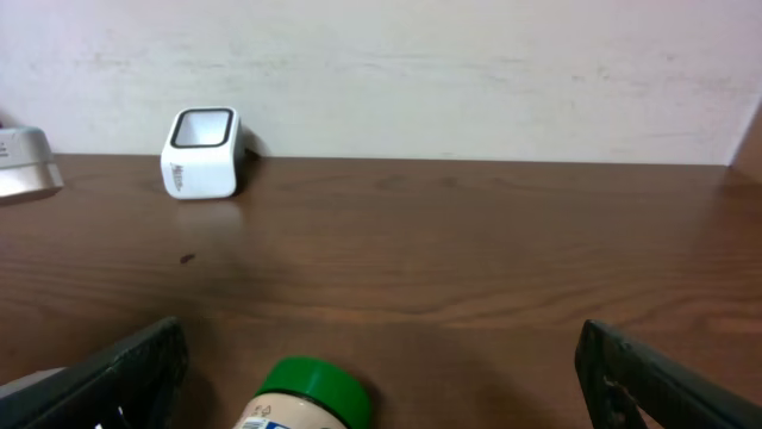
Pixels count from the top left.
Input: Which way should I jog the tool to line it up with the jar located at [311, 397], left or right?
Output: left
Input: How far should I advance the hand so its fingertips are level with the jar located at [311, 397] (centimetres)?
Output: 6.7
